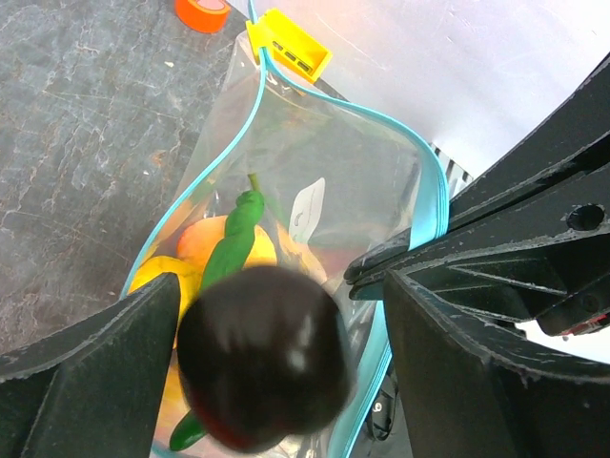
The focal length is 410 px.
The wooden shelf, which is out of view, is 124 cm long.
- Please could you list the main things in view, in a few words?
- Clear bag, yellow clip, orange tape roll, green pepper-like item, dark rounded item, yellow-orange items, black grippers.
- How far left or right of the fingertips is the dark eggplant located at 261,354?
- Best guess: 0.5 cm to the left.
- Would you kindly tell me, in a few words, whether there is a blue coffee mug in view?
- No, there isn't one.
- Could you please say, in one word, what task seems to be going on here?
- Bagging
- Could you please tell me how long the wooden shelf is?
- The wooden shelf is 124 cm long.
